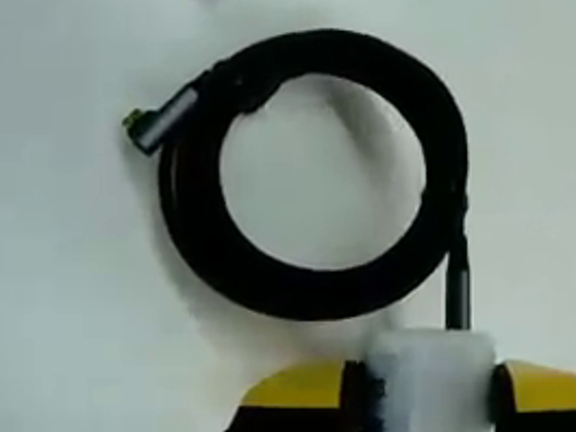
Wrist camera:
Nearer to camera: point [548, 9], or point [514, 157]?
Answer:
point [514, 157]
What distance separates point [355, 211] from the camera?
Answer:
17.1 centimetres
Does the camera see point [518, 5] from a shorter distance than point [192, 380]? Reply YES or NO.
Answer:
NO
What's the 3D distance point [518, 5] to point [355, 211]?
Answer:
18.9 centimetres
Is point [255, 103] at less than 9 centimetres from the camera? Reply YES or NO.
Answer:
NO
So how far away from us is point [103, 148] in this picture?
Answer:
14.7 centimetres
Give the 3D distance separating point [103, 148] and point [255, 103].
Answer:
5.7 centimetres
